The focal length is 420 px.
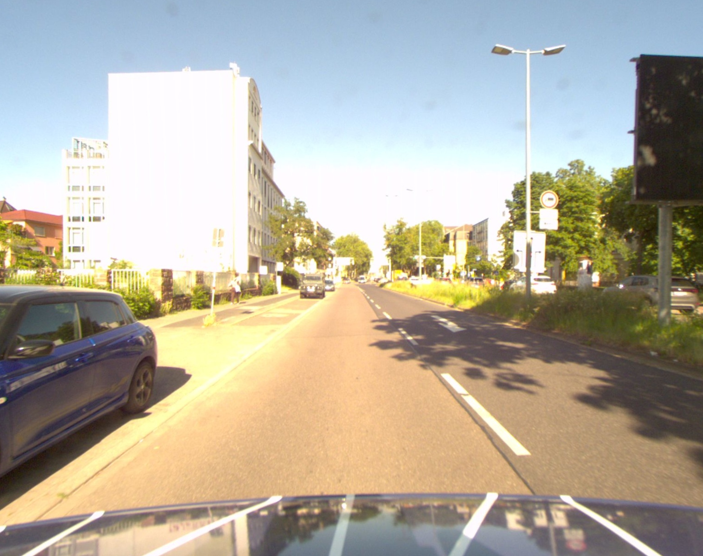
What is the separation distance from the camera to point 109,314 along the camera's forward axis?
467cm

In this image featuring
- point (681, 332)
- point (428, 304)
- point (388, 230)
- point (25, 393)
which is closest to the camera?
point (25, 393)

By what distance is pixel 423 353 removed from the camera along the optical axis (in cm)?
894

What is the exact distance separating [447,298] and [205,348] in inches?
624

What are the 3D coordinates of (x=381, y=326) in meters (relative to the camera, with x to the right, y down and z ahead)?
(0.97, 1.59, 13.73)

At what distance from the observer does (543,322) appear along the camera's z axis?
10.9m

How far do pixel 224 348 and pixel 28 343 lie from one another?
21.5 feet

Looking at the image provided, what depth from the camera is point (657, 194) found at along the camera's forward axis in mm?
7824

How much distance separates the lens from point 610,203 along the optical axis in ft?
105

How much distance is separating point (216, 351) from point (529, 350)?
697 cm

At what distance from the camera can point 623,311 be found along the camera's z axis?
1025 cm

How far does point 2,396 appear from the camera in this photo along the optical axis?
9.82 feet

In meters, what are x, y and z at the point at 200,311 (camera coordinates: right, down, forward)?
(-6.86, 1.53, 18.92)

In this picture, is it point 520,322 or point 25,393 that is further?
point 520,322

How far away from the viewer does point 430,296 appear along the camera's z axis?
90.2 feet

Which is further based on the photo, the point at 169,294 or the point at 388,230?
the point at 388,230

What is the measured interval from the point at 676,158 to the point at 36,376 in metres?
10.1

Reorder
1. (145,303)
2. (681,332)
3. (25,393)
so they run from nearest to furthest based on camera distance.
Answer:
1. (25,393)
2. (681,332)
3. (145,303)

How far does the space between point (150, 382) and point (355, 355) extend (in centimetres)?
463

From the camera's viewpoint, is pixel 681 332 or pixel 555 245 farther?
pixel 555 245

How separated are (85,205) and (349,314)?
4513cm

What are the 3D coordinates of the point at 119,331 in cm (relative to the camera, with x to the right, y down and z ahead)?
(-265, 62, 478)

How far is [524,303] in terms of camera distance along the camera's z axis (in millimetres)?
13609
